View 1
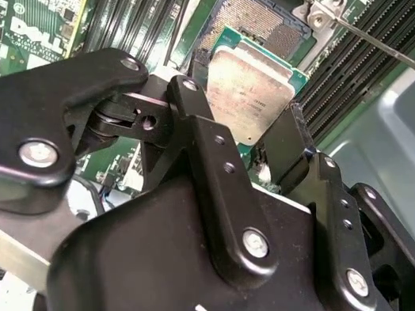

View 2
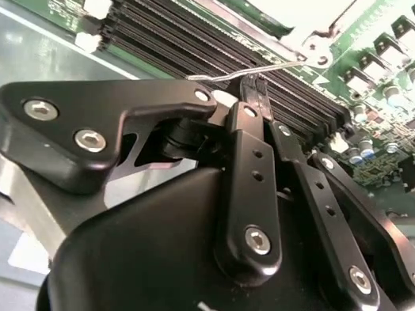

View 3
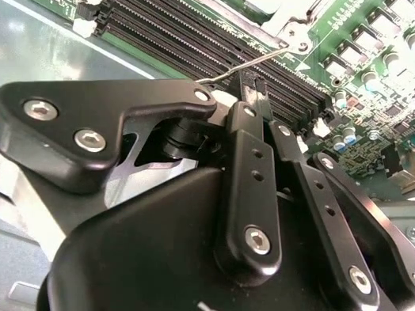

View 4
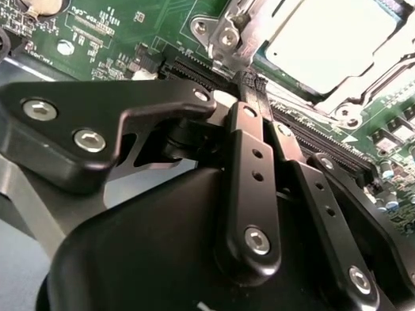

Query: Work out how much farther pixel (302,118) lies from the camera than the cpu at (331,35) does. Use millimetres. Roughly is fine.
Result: 42 mm
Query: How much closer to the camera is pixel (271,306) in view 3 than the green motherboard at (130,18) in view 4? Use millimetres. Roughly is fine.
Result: 80 mm
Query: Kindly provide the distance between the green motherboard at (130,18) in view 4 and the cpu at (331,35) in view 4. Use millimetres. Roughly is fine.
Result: 90 mm
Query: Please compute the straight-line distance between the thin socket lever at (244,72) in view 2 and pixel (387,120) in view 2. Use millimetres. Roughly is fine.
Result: 97 mm
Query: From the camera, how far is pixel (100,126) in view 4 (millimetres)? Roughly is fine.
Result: 81 mm
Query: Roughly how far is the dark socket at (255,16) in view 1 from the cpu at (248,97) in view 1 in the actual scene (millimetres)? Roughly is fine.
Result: 46 mm
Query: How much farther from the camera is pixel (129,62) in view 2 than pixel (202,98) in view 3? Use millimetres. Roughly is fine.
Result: 60 mm
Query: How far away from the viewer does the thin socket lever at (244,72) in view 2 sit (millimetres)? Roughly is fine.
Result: 163 mm
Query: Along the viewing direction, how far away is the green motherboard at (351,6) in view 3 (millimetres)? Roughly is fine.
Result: 154 mm
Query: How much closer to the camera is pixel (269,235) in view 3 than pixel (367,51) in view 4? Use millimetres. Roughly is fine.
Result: 60 mm
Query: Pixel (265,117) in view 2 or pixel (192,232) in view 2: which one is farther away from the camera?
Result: pixel (265,117) in view 2
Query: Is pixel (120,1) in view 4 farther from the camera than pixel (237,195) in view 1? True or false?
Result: true
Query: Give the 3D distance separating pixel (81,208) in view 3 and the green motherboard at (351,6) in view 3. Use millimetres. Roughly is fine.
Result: 156 mm
